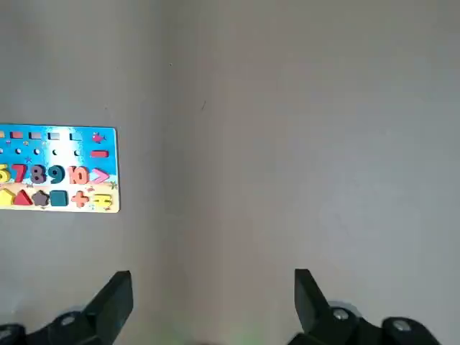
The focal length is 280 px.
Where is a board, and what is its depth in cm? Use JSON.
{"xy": [58, 168], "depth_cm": 57.1}
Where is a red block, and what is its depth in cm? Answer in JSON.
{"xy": [21, 200], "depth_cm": 58.6}
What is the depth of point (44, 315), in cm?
64.1
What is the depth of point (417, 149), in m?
0.547
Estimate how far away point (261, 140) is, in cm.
55.3
